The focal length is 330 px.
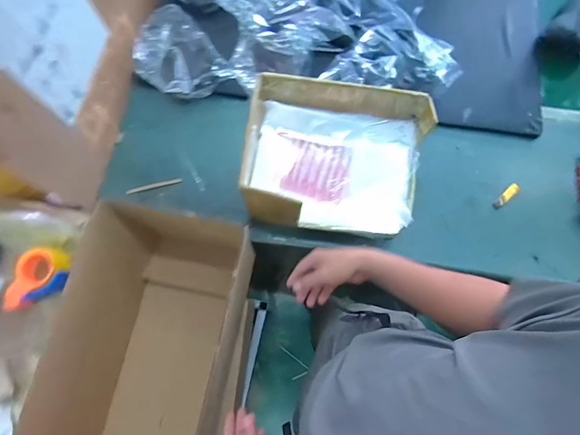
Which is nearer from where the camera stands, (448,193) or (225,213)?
(225,213)

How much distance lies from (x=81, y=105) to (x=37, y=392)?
0.655 metres

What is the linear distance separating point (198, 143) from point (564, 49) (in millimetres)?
1294

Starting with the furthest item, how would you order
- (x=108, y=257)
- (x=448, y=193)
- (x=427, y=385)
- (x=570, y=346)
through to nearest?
1. (x=448, y=193)
2. (x=108, y=257)
3. (x=427, y=385)
4. (x=570, y=346)

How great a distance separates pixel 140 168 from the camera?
0.964 m

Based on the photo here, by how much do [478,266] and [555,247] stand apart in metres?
0.205

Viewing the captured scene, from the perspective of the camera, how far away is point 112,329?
2.662 feet

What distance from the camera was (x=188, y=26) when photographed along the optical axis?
3.307 ft

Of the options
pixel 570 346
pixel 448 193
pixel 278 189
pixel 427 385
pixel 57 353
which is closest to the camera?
pixel 570 346

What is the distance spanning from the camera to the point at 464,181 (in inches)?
39.93

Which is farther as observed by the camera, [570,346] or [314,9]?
[314,9]

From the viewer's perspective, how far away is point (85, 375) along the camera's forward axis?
2.420 ft

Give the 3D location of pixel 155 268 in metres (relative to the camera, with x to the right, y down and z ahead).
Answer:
(-0.372, 0.142, 0.907)

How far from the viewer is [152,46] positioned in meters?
1.034

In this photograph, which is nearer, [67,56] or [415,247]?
[67,56]

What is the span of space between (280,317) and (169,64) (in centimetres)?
109.9

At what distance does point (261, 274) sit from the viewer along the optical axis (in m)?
1.530

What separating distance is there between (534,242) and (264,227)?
0.753 meters

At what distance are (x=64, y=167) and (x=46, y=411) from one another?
53.7 centimetres

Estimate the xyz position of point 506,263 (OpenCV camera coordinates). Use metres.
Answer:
(0.640, 0.136, 0.990)

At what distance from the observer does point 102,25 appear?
88.2 centimetres

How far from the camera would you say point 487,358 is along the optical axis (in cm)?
23.7

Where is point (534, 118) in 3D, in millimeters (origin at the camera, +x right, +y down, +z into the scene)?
(737, -298, 1025)
